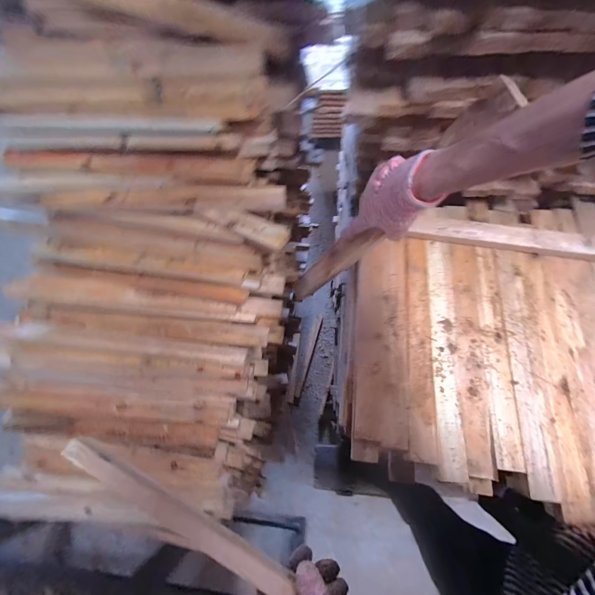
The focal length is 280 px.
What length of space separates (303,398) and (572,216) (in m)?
1.38

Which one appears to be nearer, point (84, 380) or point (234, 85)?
point (234, 85)

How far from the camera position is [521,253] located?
523 millimetres

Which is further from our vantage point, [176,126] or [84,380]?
[84,380]

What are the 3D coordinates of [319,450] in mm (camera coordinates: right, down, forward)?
(87, 600, 1083)

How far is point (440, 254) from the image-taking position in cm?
54.2

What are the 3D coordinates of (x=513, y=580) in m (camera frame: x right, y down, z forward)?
(0.295, 0.386, 0.377)

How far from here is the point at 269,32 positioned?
0.46 m

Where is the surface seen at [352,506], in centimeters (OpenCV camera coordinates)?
(29.0, 110.0, 145.4)

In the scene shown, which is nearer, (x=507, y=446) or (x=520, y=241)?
(x=507, y=446)

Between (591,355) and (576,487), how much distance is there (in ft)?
0.68

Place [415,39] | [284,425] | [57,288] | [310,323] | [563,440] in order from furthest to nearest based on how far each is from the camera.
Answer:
[310,323] → [284,425] → [57,288] → [563,440] → [415,39]

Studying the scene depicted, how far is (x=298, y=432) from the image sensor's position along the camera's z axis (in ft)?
5.02

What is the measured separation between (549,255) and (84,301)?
970 mm

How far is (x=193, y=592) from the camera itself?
31.65 inches

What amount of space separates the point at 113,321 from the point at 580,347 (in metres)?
0.92

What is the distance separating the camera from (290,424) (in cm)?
154.2

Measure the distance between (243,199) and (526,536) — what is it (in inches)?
28.72

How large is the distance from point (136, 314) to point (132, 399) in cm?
19.2

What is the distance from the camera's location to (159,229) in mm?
566

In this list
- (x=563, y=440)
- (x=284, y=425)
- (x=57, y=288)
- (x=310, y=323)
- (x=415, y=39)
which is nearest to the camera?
(x=415, y=39)

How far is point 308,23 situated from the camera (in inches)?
22.22

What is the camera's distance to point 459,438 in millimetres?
430
